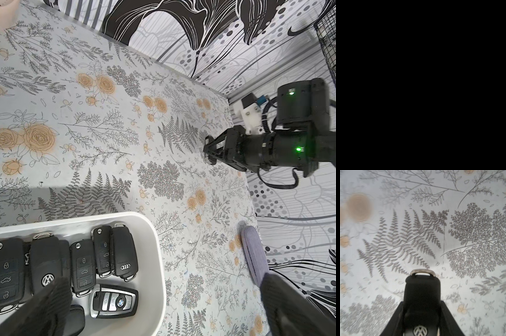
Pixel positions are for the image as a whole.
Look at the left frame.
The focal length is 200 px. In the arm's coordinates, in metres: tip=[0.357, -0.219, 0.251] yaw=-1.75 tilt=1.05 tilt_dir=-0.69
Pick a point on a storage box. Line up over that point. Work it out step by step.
Storage box: at (153, 238)
Spot straight below the gripper: (49, 268)
Gap right in the picture ≈ 0.137 m
Gap up in the picture ≈ 0.038 m
Picture right, in the arm's axes = (cos(yaw), sin(yaw)) = (cos(-1.75), sin(-1.75)) = (-0.178, -0.984)
Picture up, in the arm's axes = (-sin(yaw), cos(yaw)) = (0.984, -0.178)
Move = gap right × picture right + gap up × picture up = 0.137 × (-0.178, -0.984) + 0.038 × (0.984, -0.178) = (0.013, -0.142) m
Goal = tip + move = (0.357, -0.219) + (0.013, -0.142) = (0.370, -0.361) m
Distance to move = √(0.013² + (-0.142)²) = 0.143 m
Lined up before moving (within 0.02 m)? 0.143 ≥ 0.02, so no
